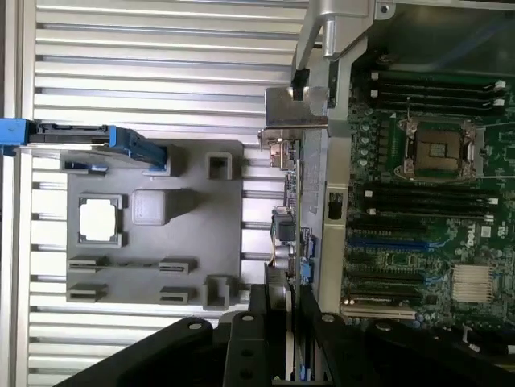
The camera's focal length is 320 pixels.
width of the CPU socket (cm)? A rough figure will do.
=> 8 cm
